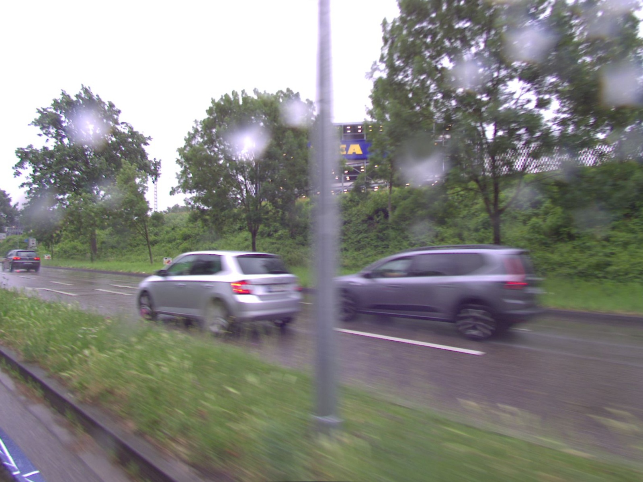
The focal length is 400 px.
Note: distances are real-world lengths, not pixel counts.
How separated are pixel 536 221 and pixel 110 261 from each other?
144ft

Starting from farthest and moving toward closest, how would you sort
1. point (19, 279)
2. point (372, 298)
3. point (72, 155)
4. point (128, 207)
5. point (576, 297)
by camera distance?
1. point (72, 155)
2. point (128, 207)
3. point (19, 279)
4. point (372, 298)
5. point (576, 297)

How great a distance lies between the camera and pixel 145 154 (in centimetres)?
5399

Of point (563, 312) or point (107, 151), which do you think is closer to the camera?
point (563, 312)

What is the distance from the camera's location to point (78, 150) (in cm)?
4678

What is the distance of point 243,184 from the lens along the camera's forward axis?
973 inches

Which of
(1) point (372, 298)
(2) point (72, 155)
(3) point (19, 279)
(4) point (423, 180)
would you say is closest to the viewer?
(1) point (372, 298)

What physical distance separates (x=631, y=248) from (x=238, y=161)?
19.8 m

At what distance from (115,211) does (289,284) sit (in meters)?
29.4

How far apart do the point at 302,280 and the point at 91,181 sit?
5263 cm

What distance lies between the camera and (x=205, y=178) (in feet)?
76.1

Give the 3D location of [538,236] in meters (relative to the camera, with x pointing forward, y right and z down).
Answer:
(19.58, 10.51, -0.20)

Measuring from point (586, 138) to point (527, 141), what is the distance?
1489mm

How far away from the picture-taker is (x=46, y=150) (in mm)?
47249

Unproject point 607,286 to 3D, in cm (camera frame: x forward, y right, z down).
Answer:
(599, 422, 65)

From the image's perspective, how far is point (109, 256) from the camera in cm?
4871

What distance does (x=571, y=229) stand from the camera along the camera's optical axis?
18.9m

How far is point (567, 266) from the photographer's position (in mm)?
6187

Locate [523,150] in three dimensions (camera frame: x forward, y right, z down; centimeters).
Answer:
(1350, 675, -296)

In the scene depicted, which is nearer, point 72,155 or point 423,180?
point 423,180

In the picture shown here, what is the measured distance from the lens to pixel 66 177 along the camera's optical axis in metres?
50.7

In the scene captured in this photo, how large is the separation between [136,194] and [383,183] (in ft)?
68.1
